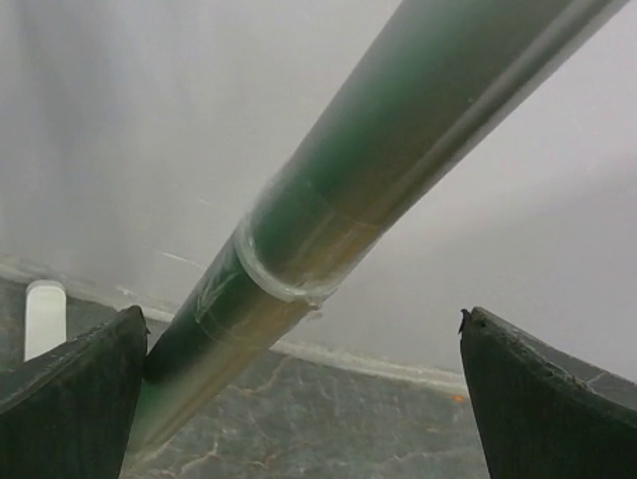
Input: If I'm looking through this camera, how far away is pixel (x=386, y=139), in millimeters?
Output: 87mm
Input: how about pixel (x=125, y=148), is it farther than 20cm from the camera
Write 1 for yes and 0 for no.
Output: 1
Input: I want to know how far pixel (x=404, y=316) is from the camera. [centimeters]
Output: 50.7cm
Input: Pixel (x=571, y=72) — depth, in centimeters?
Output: 31.0cm
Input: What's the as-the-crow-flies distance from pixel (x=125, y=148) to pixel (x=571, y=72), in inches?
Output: 10.6in
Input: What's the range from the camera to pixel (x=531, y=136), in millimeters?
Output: 343mm
